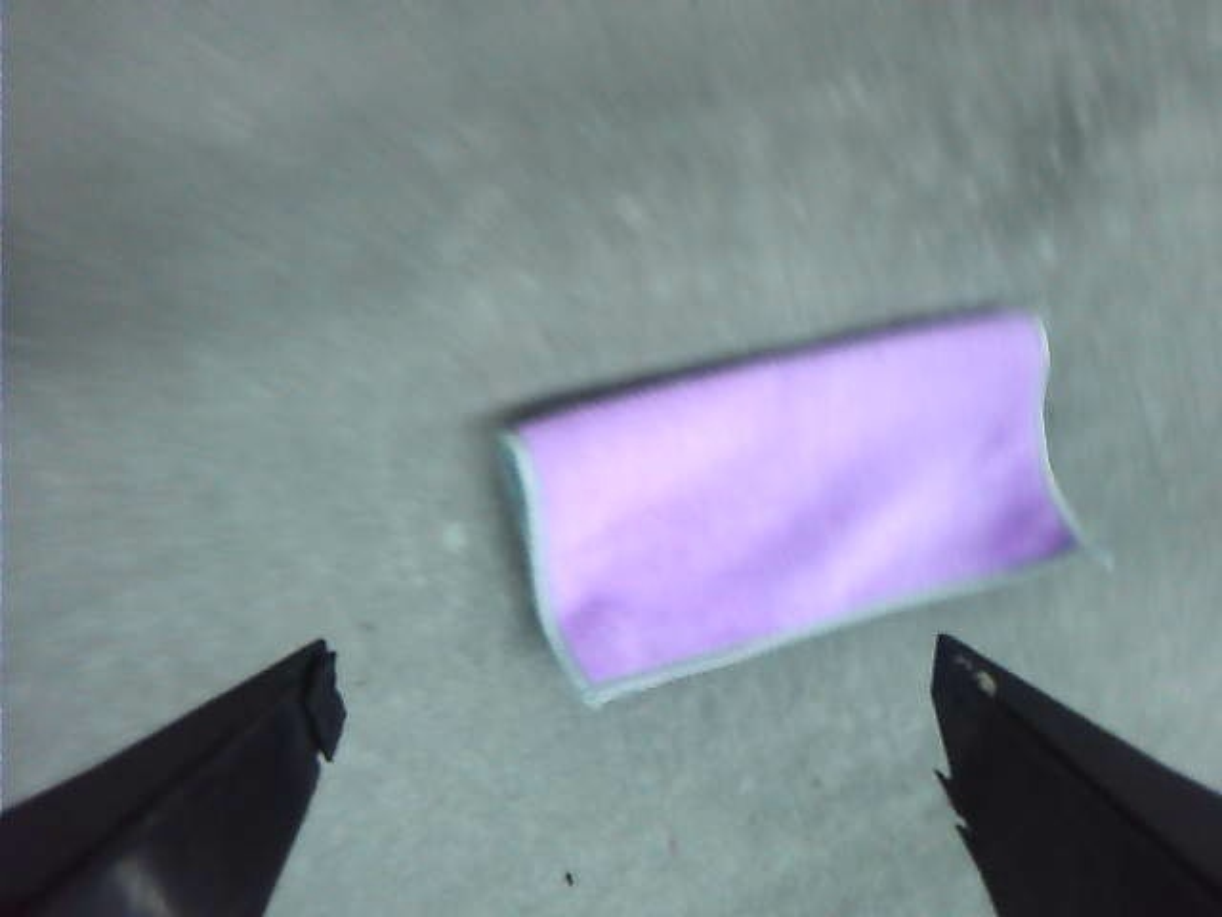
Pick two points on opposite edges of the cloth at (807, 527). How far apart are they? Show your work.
Actual size ≈ 12.1 cm
Opposite edges: (758, 359), (836, 625)
Size in pixels = √((836 - 758)² + (625 - 359)²) = 277 px
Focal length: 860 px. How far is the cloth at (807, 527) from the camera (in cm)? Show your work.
Distance = focal length · actual size / size in pixels = 860 · 12.1 / 277 = 37.6 cm
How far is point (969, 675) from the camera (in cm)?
11.2
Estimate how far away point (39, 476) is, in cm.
27.8
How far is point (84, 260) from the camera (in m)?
0.28
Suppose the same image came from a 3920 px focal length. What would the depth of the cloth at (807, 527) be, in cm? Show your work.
Distance = focal length · actual size / size in pixels = 3920 · 12.1 / 277 = 171.2 cm
